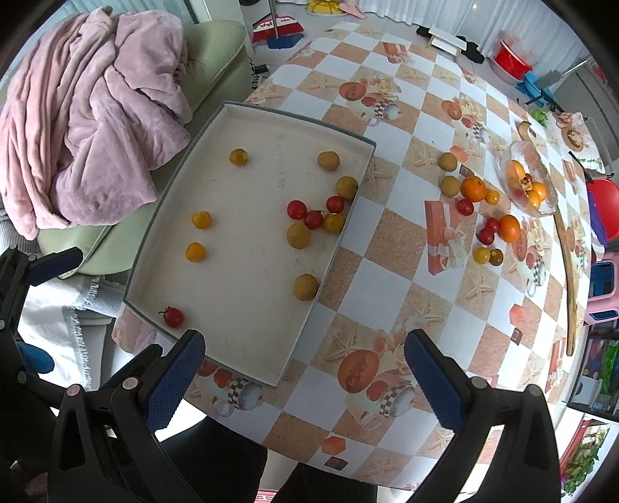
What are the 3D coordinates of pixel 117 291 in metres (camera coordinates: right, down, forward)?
(-0.657, 0.099, 0.644)

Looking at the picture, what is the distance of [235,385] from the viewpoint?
24.2 centimetres

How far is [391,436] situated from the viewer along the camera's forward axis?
21.8cm

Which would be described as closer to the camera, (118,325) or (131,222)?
(118,325)

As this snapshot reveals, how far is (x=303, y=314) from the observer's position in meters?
0.248

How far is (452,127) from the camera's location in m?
0.277

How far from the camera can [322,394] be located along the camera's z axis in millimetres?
235

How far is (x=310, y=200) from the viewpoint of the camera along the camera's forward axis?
0.263 metres

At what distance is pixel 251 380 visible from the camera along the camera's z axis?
21.2 centimetres

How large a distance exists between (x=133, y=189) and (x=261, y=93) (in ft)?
1.257

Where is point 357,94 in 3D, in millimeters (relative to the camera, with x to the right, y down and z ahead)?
(83, -262, 293)

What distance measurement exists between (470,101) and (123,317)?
2.250 ft

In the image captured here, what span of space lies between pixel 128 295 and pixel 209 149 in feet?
0.702

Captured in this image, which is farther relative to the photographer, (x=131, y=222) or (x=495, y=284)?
(x=131, y=222)

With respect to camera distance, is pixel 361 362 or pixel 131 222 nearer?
pixel 361 362

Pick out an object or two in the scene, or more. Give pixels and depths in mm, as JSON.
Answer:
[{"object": "checked orange-and-white tablecloth", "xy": [387, 271], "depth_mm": 251}, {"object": "stem", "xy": [162, 313], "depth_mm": 252}]

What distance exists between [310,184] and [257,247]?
0.309 ft

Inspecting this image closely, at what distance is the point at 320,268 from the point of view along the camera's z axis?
254 mm
